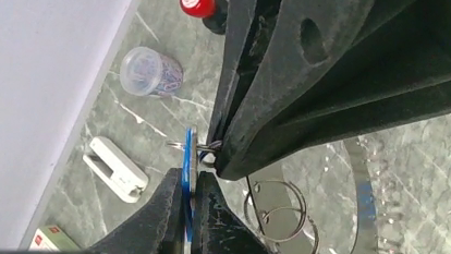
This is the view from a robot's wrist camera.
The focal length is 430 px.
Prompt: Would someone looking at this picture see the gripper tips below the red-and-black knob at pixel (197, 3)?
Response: yes

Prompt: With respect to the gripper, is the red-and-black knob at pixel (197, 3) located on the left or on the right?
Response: left

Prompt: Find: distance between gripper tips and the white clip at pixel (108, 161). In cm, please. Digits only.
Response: 43.7

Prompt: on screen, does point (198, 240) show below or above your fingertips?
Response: below

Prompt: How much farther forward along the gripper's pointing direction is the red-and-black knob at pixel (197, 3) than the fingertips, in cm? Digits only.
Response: 31.7

